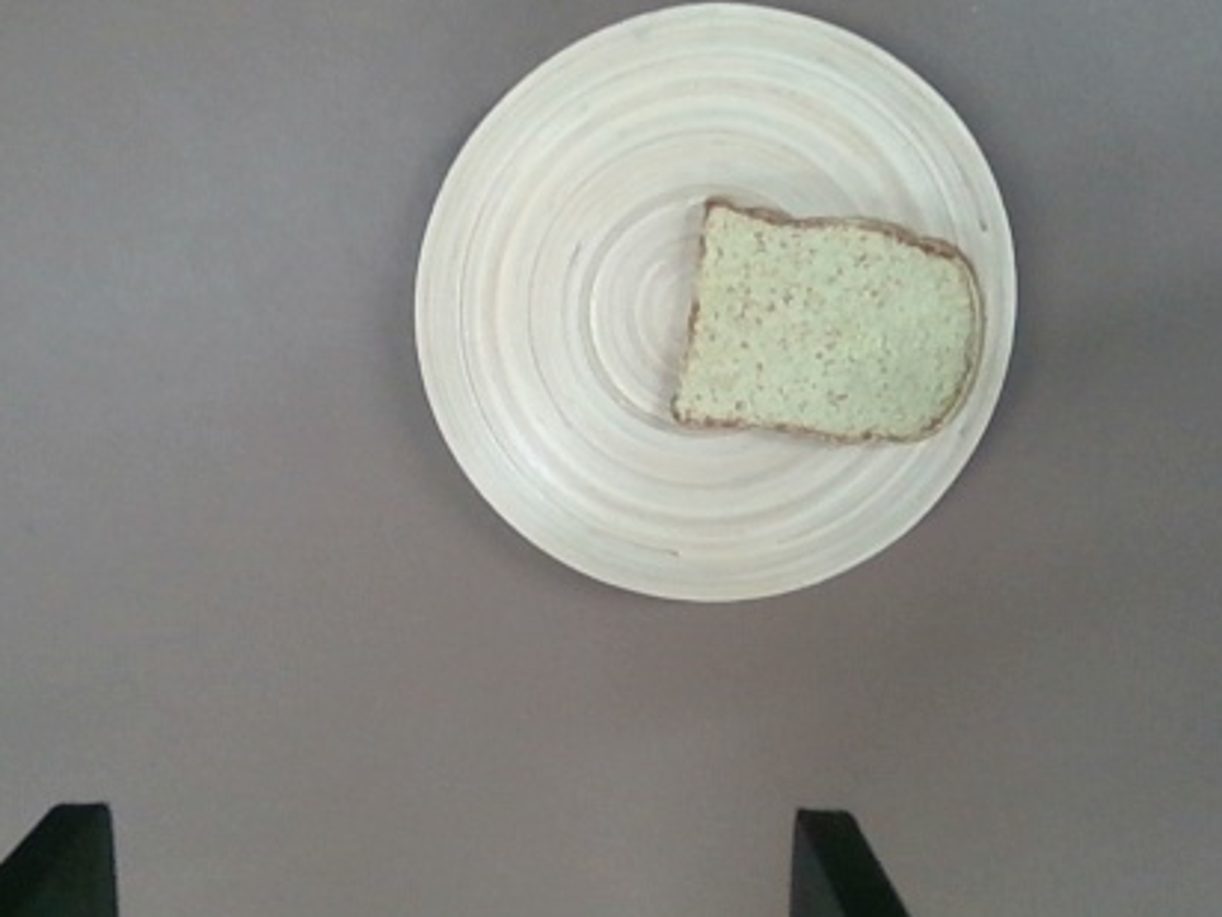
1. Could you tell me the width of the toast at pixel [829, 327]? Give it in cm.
14.6
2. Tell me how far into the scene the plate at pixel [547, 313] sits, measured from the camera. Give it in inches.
24.3
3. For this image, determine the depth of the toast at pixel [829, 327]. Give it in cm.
58.3
